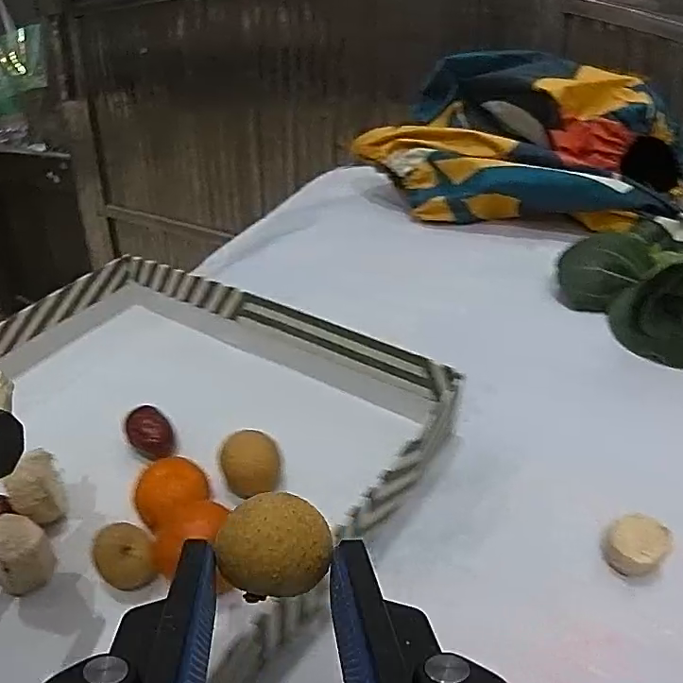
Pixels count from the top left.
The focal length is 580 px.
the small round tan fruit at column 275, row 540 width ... 2.4 centimetres.
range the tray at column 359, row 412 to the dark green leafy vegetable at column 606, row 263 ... 21.9 centimetres.
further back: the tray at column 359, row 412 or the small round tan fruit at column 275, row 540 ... The tray.
